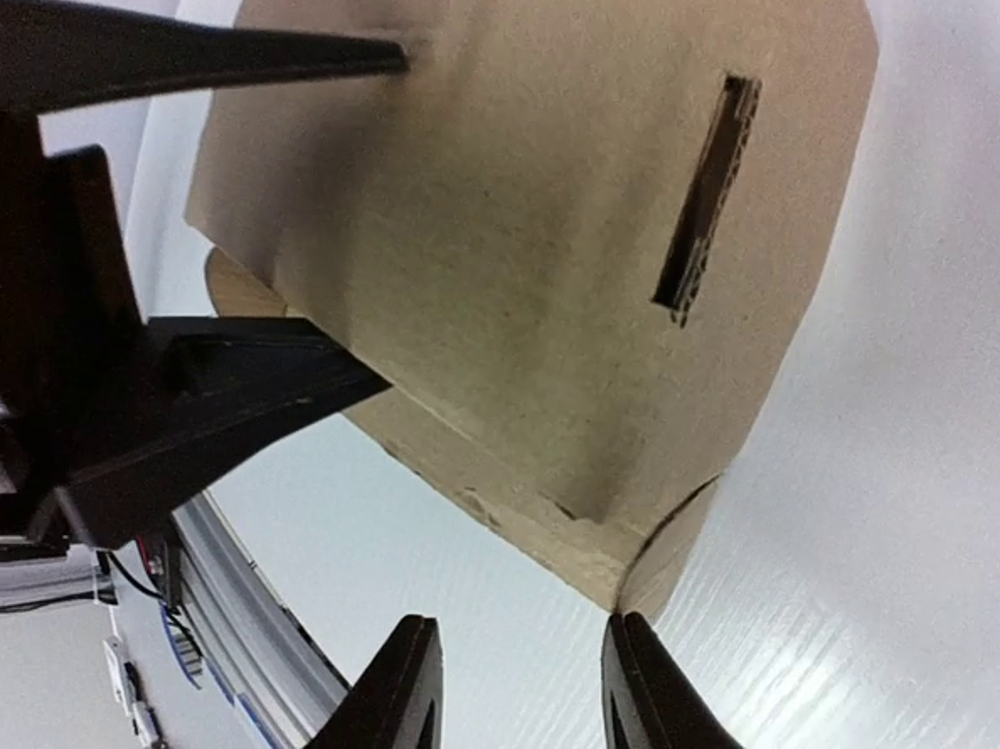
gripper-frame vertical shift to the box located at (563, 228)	6.9 cm up
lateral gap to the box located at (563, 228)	0.5 cm to the right
